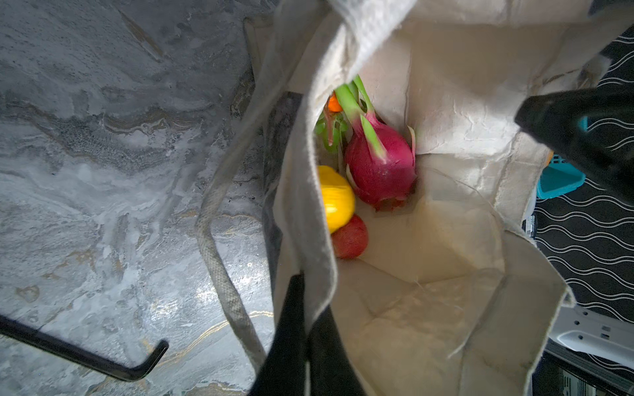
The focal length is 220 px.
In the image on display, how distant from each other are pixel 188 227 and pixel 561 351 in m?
0.583

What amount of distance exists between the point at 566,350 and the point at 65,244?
0.674 m

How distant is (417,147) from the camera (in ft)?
0.904

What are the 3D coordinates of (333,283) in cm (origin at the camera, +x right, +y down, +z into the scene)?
(0.8, 3.2, 8.0)

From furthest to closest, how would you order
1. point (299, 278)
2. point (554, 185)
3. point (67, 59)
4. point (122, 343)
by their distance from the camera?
point (554, 185)
point (122, 343)
point (67, 59)
point (299, 278)

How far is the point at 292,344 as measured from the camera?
61mm

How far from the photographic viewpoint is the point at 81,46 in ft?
0.682

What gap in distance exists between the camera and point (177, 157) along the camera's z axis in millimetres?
247

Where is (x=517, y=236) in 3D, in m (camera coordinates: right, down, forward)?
(0.197, 0.044, 0.212)

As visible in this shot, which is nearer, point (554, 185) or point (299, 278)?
point (299, 278)

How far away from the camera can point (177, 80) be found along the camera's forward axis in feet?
0.789

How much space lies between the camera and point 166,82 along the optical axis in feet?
0.777

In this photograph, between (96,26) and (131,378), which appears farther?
(131,378)

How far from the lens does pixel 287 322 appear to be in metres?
0.068

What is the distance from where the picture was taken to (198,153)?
0.255 metres

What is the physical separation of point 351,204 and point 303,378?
20.9 cm

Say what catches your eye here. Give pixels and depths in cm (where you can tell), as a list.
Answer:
- yellow lemon (334, 199)
- pink dragon fruit (380, 167): 25.5 cm

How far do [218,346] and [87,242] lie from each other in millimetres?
179
